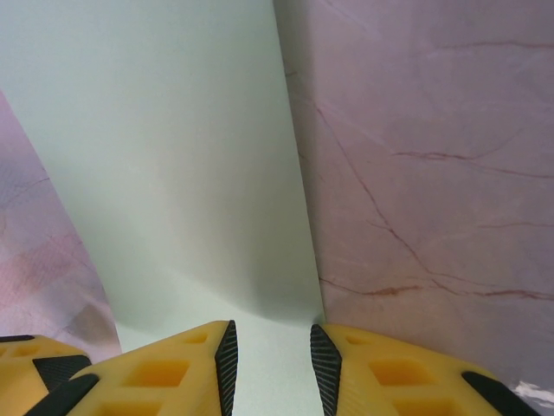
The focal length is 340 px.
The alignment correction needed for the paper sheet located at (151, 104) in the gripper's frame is 0.03 m to the left and 0.06 m up.
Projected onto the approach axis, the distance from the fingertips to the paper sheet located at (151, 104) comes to 0.02 m.
